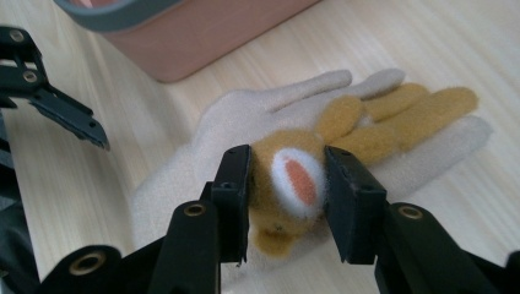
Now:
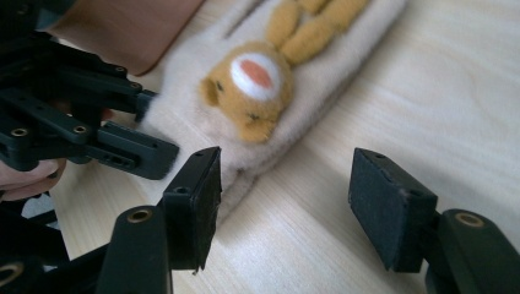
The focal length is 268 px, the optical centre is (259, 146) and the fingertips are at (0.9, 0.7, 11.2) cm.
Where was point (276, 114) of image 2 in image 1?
[306, 231]
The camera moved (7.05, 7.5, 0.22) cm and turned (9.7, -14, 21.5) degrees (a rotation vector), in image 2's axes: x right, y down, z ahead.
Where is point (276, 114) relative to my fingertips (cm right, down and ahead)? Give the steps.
In image 1: (306, 231)
Lens distortion: small
Without the rotation = (306, 231) rotated by (-9.7, 14, -21.5) degrees = (426, 253)
Shift in x = 426 - 276 = 150 px
Pixels from centre = 426 - 259 = 167 px
Depth = (focal length * move right - pixels from centre * move ahead) / shift = (268 * 7.05 - 167 * 0.22) / 150 = (1889.4 - 36.74) / 150 = 1852.66 / 150 = 12.4 cm
Right of the camera = (x - centre x) * depth / focal length = (276 - 259) * 12.4 / 268 = 0.8 cm
Down from the camera = (y - centre y) * depth / focal length = (114 - 146) * 12.4 / 268 = -1.5 cm
Offset = (right, down, depth) - fingertips = (0.8, -1.5, 12.4) - (0.9, 0.7, 11.2) = (-0.1, -2.2, 1.2) cm
Between the fingers? no
